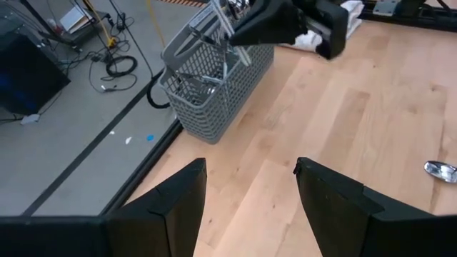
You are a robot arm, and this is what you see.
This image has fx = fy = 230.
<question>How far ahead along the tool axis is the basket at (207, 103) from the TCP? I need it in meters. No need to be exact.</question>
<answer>~0.31 m</answer>
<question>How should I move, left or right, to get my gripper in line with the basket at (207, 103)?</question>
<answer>left</answer>
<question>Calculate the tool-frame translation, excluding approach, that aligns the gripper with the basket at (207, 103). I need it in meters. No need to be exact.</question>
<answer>0.05 m left; 0.04 m down</answer>
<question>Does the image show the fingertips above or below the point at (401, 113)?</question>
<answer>below</answer>
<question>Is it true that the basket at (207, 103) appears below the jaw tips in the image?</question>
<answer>no</answer>
